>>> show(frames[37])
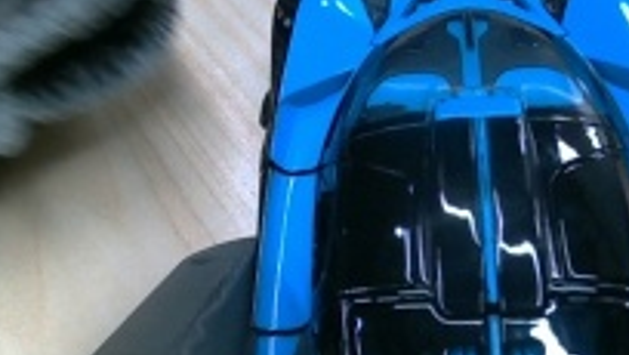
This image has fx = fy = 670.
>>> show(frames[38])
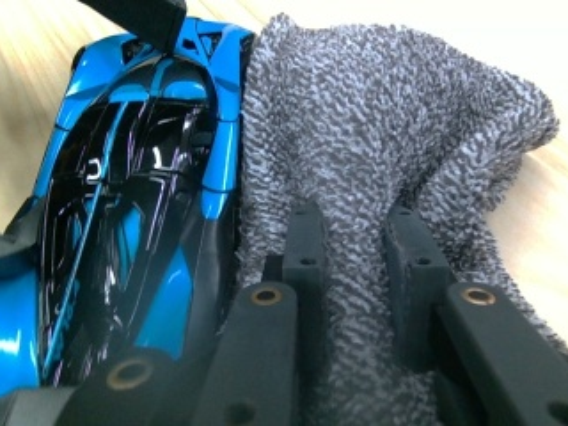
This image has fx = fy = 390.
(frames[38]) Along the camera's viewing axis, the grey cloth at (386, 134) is 3in out.
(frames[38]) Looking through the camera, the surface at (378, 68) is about 4in away.
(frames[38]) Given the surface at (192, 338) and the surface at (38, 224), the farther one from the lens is the surface at (38, 224).
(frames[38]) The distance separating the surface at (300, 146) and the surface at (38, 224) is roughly 3in.
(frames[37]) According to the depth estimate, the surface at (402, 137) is 3in from the camera.
